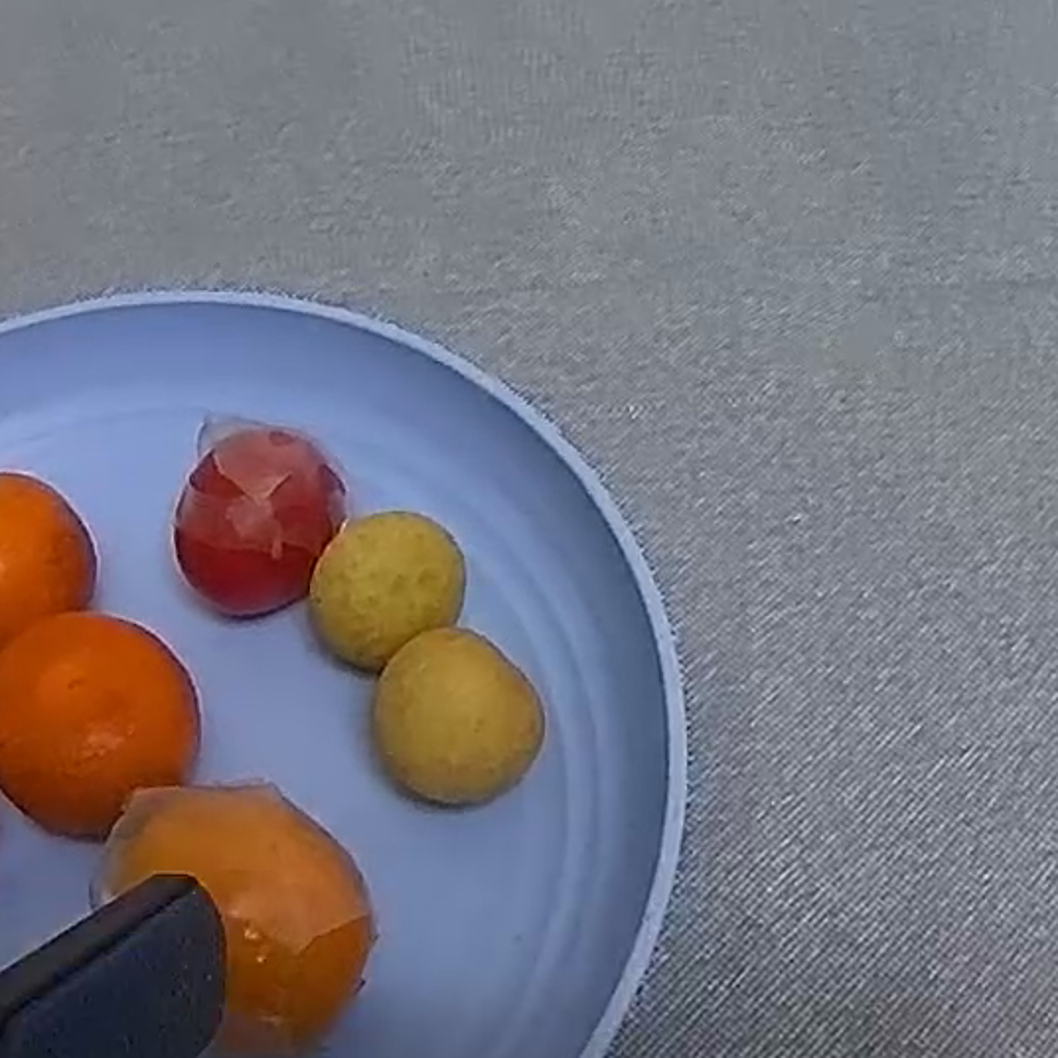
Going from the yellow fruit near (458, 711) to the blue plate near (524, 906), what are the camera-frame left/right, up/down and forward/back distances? 0.01 m to the right / 0.03 m down / 0.00 m back.
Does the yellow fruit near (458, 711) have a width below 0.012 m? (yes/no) No.
